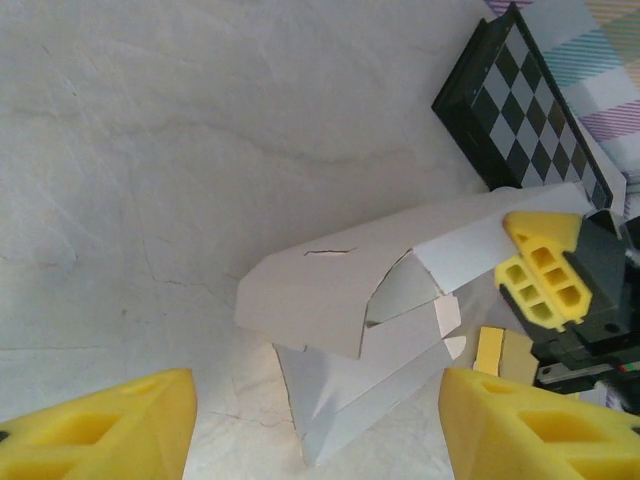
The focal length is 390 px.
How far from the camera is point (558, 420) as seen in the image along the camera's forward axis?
0.071 metres

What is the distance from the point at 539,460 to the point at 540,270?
0.588ft

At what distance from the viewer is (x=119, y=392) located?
0.077 m

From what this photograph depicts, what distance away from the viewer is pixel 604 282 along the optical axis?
19.2cm

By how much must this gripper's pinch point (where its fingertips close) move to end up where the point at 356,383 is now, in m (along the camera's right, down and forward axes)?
(0.038, 0.094, 0.264)

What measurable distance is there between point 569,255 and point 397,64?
0.955ft

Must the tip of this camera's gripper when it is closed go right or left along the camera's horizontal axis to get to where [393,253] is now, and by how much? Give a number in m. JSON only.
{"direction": "right", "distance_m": 0.036}

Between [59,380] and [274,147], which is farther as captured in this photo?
[274,147]

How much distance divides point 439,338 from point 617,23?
0.488 m

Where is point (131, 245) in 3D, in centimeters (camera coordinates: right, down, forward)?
(-11.9, 0.3, 25.6)

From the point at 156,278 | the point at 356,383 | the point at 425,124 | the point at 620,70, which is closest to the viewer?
the point at 156,278

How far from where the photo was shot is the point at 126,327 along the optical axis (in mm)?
251

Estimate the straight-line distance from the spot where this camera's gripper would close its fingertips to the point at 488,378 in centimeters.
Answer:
3.8

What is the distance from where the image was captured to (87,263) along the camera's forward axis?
0.241m

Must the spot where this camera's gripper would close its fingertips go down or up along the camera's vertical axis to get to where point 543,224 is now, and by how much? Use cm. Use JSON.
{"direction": "up", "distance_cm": 4.4}

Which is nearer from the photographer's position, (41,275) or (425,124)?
(41,275)

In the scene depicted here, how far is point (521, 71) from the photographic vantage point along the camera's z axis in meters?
0.478

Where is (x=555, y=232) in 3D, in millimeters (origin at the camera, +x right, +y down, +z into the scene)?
(129, -5, 208)

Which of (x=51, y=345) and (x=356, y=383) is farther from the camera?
(x=356, y=383)

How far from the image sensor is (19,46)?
0.743 ft

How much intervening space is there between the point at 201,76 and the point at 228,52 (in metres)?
0.032

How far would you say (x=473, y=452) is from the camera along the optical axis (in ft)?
0.249

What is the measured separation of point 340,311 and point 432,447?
12.61 inches

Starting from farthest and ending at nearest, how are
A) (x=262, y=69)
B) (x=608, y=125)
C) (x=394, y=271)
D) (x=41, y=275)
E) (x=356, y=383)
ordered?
1. (x=608, y=125)
2. (x=356, y=383)
3. (x=262, y=69)
4. (x=41, y=275)
5. (x=394, y=271)

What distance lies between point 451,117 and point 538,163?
5.76 inches

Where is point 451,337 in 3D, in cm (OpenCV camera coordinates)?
(15.3, 10.7, 43.7)

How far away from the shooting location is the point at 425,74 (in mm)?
436
